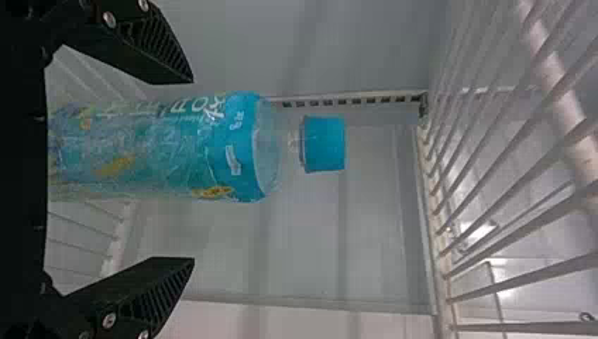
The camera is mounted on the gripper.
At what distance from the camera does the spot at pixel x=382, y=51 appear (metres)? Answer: ~0.251 metres
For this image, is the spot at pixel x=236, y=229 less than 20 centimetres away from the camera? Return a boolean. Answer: False
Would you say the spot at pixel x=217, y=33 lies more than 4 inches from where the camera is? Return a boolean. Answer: True
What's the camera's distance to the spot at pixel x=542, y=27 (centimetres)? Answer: ~11.3 centimetres
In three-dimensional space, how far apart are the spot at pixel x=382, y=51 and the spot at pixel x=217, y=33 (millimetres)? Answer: ~135 millimetres
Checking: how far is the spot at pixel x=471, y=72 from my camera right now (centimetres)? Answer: ~17.9 centimetres
